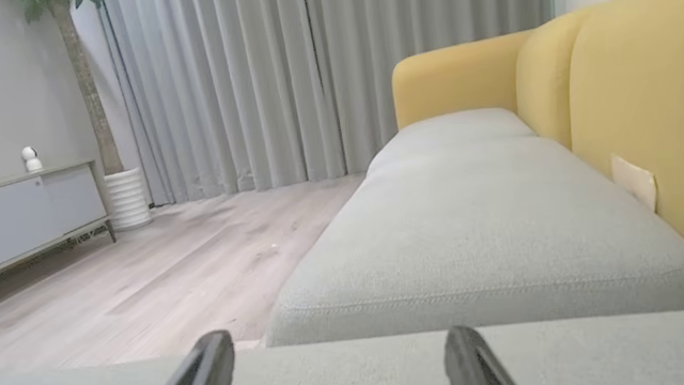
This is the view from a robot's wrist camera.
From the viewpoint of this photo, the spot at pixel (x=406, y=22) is 377 centimetres away.
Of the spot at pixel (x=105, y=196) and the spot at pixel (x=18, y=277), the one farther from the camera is the spot at pixel (x=105, y=196).
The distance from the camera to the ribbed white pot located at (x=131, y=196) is 352 centimetres.
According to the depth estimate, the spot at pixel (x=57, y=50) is 364 centimetres from the camera.
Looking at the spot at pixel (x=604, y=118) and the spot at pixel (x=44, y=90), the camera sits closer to the spot at pixel (x=604, y=118).
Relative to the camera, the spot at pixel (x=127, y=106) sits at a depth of 421 centimetres.
